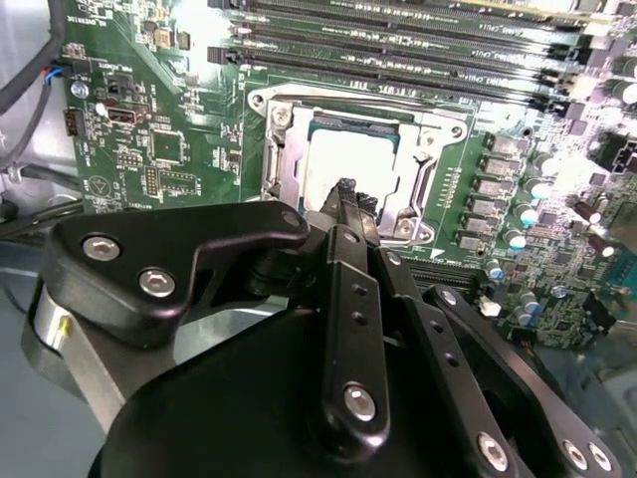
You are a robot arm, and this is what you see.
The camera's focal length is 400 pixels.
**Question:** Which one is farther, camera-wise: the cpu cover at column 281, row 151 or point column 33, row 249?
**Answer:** point column 33, row 249

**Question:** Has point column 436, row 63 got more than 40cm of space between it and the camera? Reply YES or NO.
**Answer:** NO

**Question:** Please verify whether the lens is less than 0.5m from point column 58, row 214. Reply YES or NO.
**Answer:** YES

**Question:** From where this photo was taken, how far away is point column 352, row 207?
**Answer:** 14.9cm

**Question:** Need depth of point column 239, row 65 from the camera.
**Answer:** 17.7cm

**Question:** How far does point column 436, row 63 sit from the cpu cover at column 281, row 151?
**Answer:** 8.0cm

